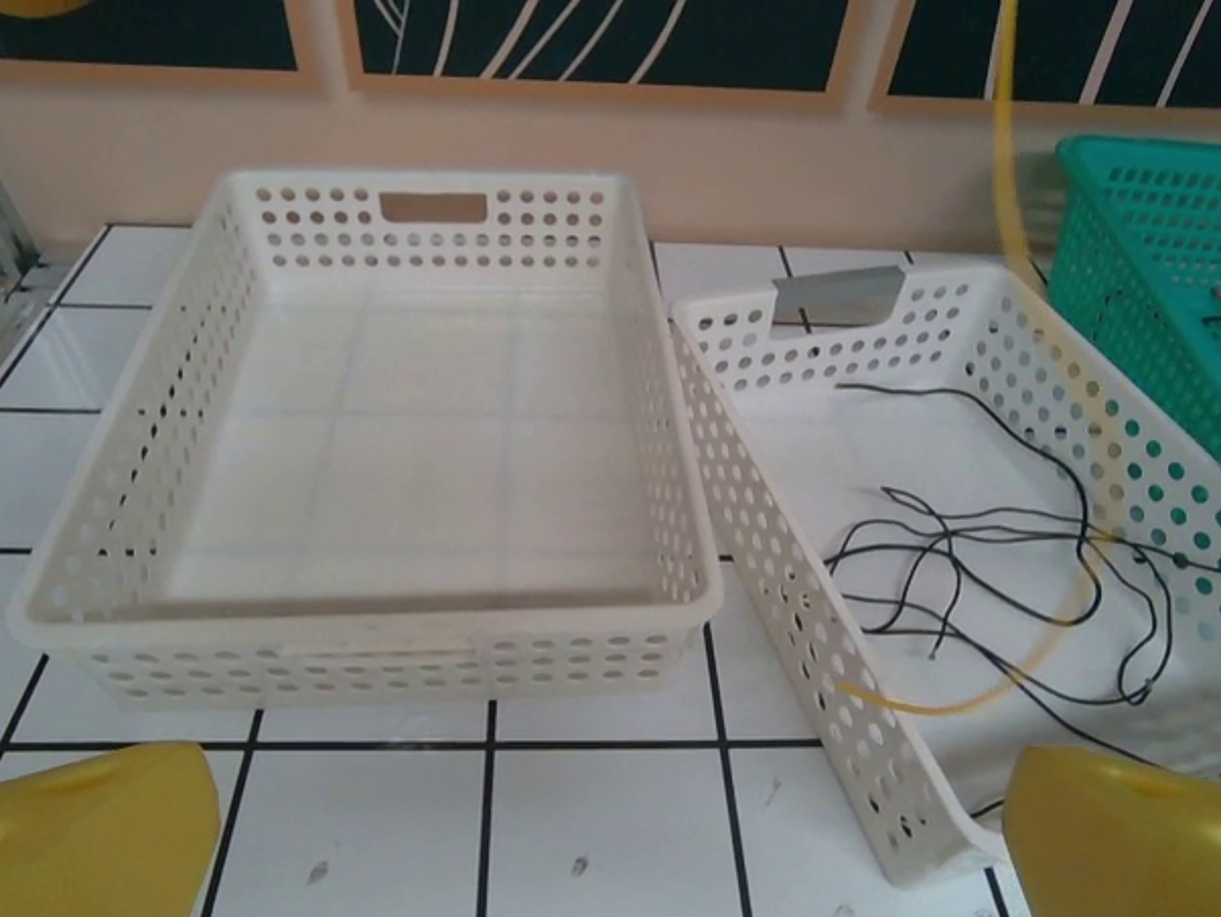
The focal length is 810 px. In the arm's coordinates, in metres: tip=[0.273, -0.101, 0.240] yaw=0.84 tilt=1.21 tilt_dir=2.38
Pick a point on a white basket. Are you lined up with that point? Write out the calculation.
White basket: pixel (388, 467)
Spot straight below the gripper: below the image
Offset right in the image ≈ -0.100 m
Offset up in the image ≈ 0.269 m
Image right, in the arm's axes = (cos(yaw), sin(yaw)) = (cos(0.84), sin(0.84)) = (0.667, 0.745)
Image up, in the arm's axes = (-sin(yaw), cos(yaw)) = (-0.745, 0.667)
Move = offset right × image right + offset up × image up = -0.100 × (0.667, 0.745) + 0.269 × (-0.745, 0.667) = (-0.267, 0.105) m
Target = tip + move = (0.273, -0.101) + (-0.267, 0.105) = (0.006, 0.004) m
Distance to move = √((-0.267)² + 0.105²) = 0.287 m
Lined up (within 0.02 m)? 0.287 ≥ 0.02, so no
